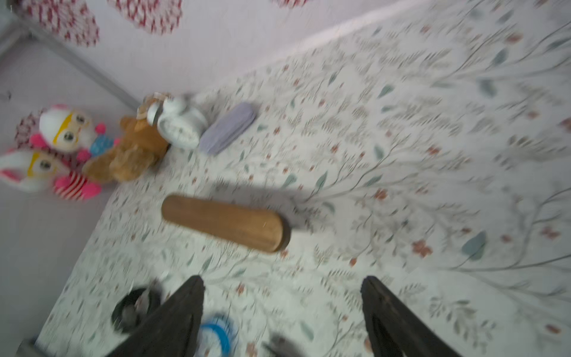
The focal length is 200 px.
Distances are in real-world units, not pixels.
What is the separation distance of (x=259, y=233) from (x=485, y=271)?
0.24 m

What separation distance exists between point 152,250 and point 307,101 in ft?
1.52

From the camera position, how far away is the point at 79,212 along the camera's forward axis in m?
0.63

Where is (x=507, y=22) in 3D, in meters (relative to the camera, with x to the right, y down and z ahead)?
(0.339, -0.214, 0.300)

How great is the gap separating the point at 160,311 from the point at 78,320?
0.65 meters

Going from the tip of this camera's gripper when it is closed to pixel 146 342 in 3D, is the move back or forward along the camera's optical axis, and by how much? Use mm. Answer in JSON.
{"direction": "back", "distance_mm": 37}

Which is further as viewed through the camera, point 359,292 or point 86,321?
point 86,321

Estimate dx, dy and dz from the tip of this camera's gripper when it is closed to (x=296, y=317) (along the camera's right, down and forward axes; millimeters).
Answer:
(17, 124, 167)

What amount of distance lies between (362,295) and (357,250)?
0.18 m

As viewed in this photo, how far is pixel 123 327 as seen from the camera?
13.45 inches

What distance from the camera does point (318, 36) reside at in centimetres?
50.5

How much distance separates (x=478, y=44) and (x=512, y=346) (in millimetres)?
367

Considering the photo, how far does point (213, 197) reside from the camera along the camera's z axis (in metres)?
0.43

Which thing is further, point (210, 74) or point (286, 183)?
point (210, 74)

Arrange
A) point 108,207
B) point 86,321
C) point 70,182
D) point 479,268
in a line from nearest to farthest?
point 479,268
point 86,321
point 70,182
point 108,207

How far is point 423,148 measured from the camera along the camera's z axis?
27.9 centimetres

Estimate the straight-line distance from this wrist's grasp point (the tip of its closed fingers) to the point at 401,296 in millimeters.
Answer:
200

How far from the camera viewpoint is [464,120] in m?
0.27

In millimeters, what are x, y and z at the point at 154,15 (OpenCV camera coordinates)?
(-338, -389, 522)

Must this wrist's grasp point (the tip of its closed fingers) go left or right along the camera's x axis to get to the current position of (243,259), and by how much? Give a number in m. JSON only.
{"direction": "left", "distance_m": 0.067}

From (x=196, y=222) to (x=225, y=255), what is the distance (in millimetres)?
88

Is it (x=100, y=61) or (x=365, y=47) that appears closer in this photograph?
(x=365, y=47)

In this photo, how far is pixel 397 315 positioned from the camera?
7.0cm

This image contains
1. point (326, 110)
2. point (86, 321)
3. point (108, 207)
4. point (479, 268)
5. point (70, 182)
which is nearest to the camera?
point (479, 268)

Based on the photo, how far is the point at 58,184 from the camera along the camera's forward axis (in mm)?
544

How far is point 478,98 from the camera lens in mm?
274

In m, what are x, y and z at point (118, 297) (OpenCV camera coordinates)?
(-0.362, 0.250, 0.438)
